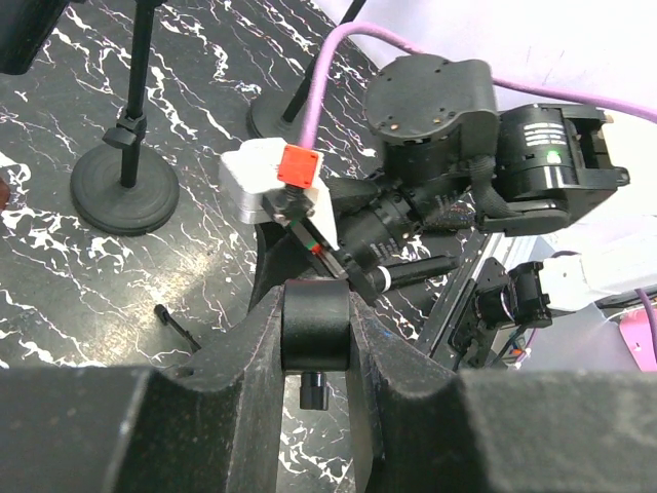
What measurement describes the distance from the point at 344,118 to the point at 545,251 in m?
0.49

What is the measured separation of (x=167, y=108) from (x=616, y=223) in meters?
0.80

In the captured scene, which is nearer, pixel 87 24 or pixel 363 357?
pixel 363 357

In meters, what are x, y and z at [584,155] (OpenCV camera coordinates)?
(0.172, -0.061, 0.260)

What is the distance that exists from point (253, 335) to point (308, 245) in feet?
0.51

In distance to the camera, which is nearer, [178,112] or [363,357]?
[363,357]

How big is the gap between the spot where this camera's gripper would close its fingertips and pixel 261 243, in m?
0.16

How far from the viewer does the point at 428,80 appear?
21.6cm

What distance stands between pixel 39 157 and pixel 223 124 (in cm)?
22.4

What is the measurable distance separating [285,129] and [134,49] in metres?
0.31

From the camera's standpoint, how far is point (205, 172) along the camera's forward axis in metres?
0.52

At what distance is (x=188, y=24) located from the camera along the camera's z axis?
59.0cm

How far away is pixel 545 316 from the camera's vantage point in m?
0.54

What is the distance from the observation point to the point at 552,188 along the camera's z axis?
244 mm

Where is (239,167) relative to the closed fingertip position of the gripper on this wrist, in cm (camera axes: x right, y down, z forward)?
(-4.1, -6.1, 6.2)

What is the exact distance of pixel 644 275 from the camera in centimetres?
42.2

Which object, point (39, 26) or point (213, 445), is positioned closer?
point (213, 445)

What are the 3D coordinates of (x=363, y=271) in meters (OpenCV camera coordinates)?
(0.030, 0.015, 0.286)

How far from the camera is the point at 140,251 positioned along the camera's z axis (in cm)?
45.5

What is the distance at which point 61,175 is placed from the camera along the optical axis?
1.457ft

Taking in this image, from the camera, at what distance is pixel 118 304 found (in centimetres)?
42.7

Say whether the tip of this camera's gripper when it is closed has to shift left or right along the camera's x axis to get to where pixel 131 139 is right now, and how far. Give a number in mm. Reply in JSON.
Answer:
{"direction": "left", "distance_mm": 159}

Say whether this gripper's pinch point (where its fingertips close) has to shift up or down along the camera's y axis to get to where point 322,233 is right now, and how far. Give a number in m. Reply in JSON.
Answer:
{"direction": "up", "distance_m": 0.028}

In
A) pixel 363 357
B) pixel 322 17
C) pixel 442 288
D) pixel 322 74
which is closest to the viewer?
pixel 363 357

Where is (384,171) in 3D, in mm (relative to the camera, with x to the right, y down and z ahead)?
(41, -51, 263)

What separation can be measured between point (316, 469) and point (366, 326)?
0.43 m

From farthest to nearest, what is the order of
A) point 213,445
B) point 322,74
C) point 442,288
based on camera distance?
point 442,288
point 322,74
point 213,445
